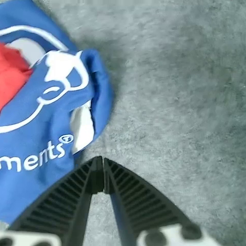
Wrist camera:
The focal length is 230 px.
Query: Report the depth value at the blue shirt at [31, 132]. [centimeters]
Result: 19.1 centimeters
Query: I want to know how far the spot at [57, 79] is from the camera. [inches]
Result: 7.2 inches
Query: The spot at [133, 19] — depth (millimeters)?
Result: 245 millimeters
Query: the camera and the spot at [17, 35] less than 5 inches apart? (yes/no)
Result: No
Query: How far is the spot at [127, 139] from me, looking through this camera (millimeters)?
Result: 256 millimeters
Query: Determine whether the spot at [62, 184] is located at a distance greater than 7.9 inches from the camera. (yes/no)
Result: No
